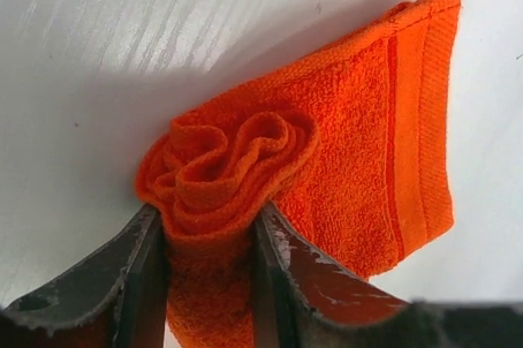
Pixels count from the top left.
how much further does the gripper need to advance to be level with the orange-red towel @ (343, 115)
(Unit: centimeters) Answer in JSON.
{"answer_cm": 3.2}

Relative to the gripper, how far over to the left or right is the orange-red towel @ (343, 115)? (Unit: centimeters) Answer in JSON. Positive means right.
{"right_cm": 4.6}

